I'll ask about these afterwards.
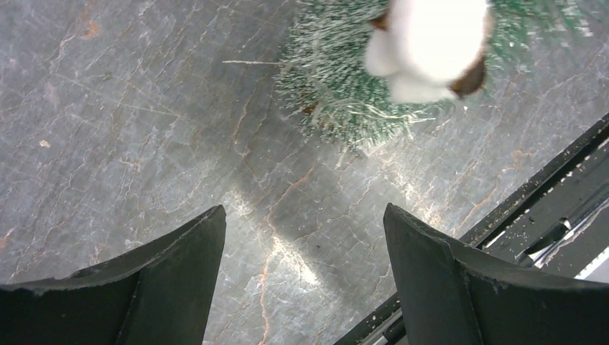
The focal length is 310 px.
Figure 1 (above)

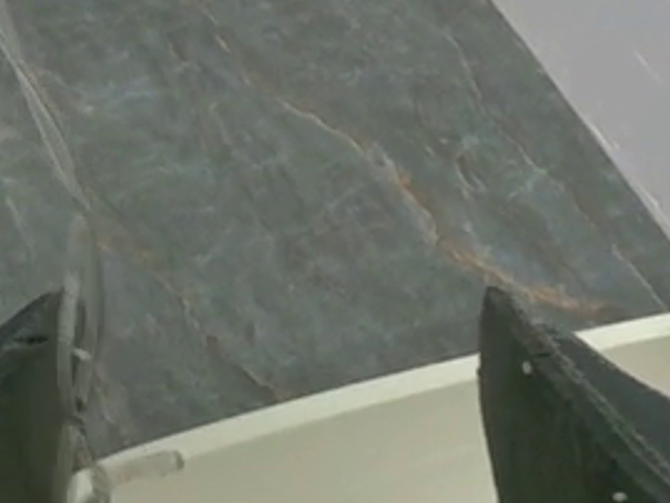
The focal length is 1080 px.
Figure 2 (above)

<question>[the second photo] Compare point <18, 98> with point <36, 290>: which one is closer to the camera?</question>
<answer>Point <36, 290>.</answer>
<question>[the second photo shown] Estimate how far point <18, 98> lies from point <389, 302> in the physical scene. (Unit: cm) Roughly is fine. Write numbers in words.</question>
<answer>Twenty centimetres.</answer>
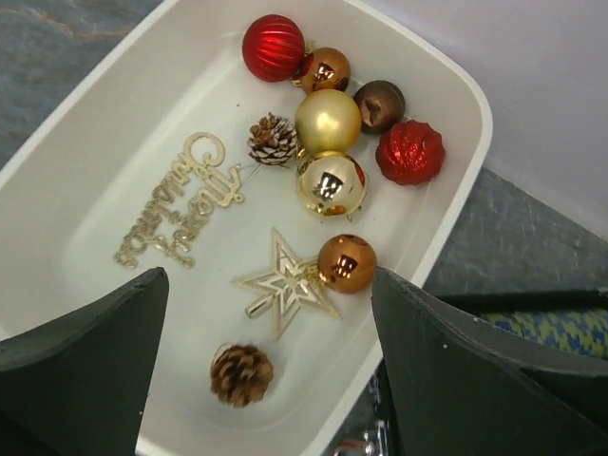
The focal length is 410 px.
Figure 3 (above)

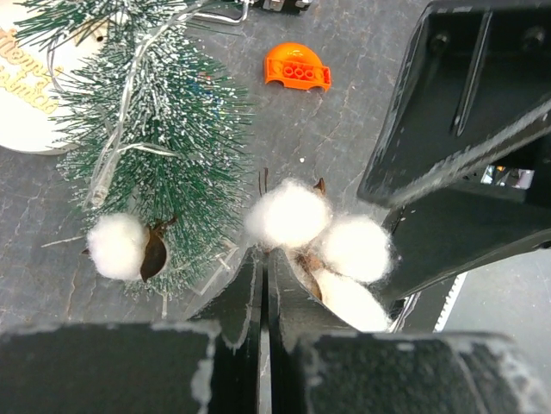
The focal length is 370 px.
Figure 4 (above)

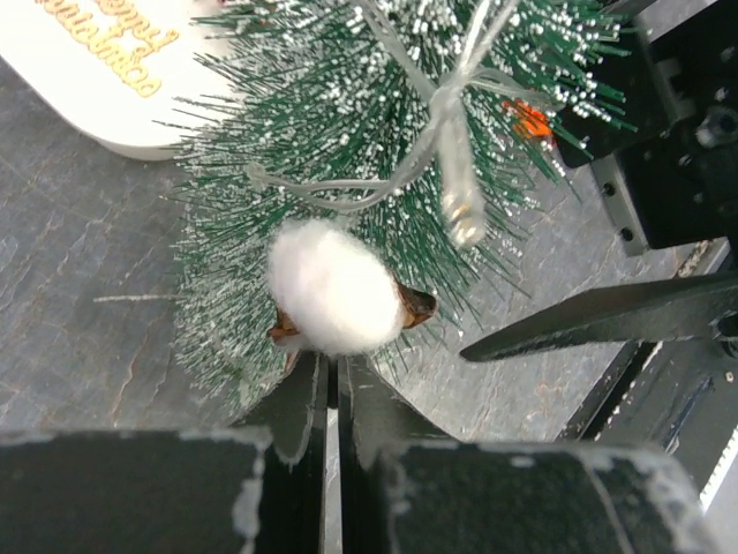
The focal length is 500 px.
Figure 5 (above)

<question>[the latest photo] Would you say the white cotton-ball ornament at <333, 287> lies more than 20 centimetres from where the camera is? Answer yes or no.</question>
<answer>No.</answer>
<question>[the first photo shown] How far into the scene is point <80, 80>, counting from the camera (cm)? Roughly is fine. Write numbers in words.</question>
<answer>Thirty-two centimetres.</answer>
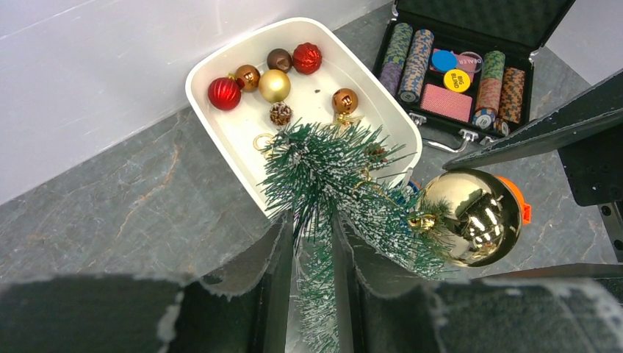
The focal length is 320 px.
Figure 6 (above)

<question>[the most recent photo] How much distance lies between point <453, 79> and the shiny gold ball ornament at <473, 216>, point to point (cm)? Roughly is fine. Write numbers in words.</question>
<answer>Fifty-two centimetres.</answer>
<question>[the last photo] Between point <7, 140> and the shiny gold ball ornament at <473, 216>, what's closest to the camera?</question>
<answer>The shiny gold ball ornament at <473, 216>.</answer>
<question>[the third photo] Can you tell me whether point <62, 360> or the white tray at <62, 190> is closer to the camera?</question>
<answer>Point <62, 360>.</answer>
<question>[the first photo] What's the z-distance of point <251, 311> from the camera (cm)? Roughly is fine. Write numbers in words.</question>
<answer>Thirty-five centimetres.</answer>
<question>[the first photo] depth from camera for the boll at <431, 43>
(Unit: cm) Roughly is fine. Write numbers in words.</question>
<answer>Nine centimetres.</answer>
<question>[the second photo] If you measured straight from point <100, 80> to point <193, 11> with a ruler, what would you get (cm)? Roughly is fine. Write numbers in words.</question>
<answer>Eight centimetres.</answer>
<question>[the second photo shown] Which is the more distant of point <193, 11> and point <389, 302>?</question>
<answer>Point <193, 11>.</answer>
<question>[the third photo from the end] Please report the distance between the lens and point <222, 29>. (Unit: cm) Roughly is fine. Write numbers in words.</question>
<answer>Fifty-five centimetres.</answer>
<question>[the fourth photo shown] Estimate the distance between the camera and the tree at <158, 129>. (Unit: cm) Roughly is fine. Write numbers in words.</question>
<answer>Seventeen centimetres.</answer>
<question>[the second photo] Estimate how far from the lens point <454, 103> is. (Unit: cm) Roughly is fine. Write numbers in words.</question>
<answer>Fifty-five centimetres.</answer>
